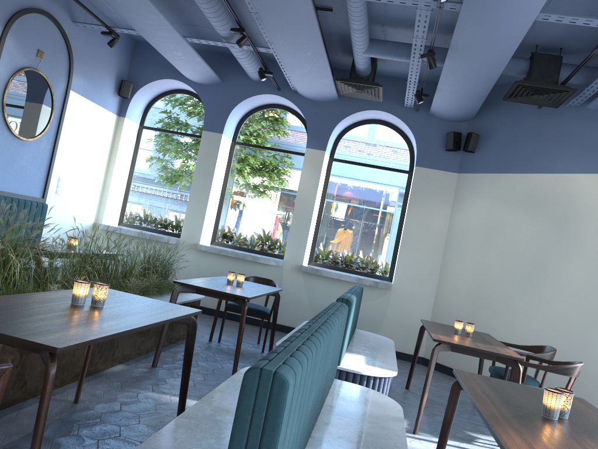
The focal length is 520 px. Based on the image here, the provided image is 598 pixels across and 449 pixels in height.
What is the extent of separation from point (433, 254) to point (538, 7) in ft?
12.5

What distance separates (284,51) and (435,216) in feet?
10.1

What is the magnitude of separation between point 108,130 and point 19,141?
1864 millimetres

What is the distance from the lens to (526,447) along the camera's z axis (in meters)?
1.74

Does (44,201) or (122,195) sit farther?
(122,195)

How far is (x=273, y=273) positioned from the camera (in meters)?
7.52

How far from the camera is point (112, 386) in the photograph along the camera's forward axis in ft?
12.3

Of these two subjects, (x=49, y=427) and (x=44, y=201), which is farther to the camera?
(x=44, y=201)

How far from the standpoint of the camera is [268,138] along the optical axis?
819 centimetres

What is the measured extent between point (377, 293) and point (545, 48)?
366cm

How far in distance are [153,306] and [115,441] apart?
30.0 inches

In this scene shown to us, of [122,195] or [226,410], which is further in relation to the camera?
[122,195]

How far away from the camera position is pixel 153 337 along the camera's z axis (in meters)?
4.85

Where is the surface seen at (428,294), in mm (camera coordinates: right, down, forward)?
(1785, 971, 7147)

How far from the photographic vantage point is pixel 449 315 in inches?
271

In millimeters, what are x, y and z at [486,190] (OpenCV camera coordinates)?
(2450, -440, 6780)

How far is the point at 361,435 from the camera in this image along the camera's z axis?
245 cm

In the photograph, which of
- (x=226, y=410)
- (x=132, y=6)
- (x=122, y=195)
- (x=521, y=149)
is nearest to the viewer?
(x=226, y=410)

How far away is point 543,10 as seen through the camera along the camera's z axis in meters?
4.91

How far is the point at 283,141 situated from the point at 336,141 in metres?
0.84

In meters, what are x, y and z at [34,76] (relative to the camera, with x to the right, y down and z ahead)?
(-3.14, -1.75, 6.13)

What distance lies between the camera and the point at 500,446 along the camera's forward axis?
1.74 meters

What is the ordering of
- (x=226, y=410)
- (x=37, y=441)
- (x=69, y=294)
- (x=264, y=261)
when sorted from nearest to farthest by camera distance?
(x=37, y=441) < (x=226, y=410) < (x=69, y=294) < (x=264, y=261)
